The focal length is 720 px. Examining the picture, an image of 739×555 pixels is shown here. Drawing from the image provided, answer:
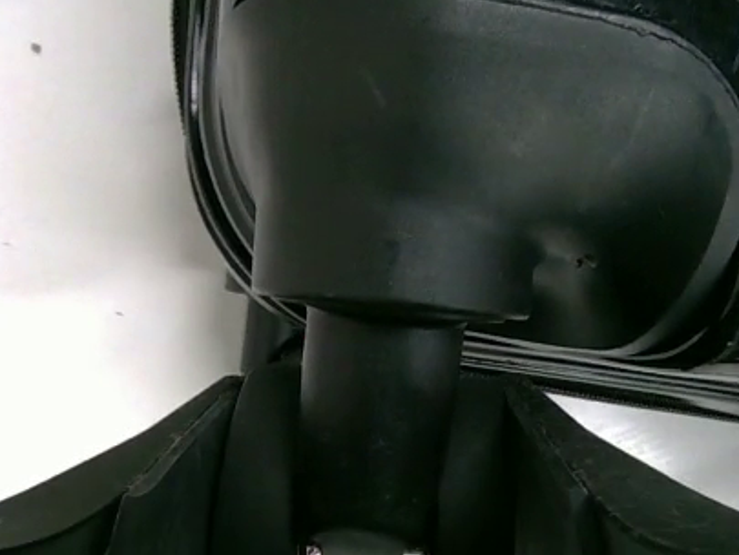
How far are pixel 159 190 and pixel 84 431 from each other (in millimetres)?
104

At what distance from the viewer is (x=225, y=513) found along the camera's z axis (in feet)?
0.378

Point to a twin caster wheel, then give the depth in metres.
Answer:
[258, 539], 0.114 metres

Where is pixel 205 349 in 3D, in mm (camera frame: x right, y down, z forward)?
(-70, 31, 302)

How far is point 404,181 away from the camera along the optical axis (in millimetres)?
104

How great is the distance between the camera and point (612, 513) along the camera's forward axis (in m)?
0.072

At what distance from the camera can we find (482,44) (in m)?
0.102

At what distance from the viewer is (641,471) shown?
0.288 feet

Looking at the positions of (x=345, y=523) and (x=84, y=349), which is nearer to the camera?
(x=345, y=523)

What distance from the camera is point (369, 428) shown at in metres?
0.114

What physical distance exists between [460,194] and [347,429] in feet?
0.137

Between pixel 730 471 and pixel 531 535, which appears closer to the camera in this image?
pixel 531 535

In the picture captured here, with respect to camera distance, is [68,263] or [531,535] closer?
[531,535]

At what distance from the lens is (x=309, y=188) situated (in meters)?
0.108

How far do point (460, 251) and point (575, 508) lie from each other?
42mm

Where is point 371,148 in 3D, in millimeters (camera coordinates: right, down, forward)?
(0, -19, 104)

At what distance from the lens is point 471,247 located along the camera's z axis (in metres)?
0.108
